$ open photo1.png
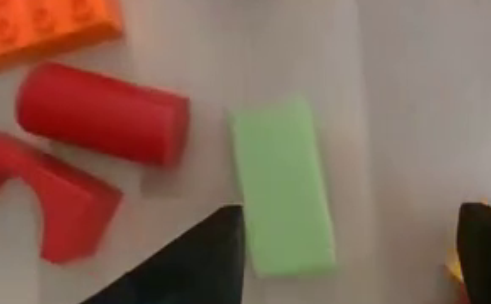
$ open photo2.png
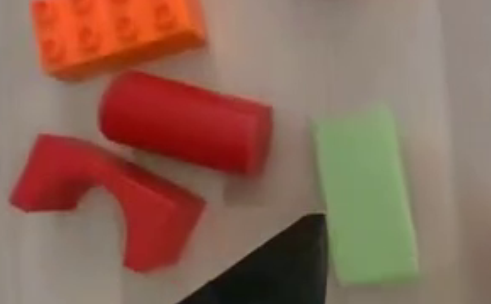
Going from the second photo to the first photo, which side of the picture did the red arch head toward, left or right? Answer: left
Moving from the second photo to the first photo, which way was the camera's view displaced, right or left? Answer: right
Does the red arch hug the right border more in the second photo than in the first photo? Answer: yes
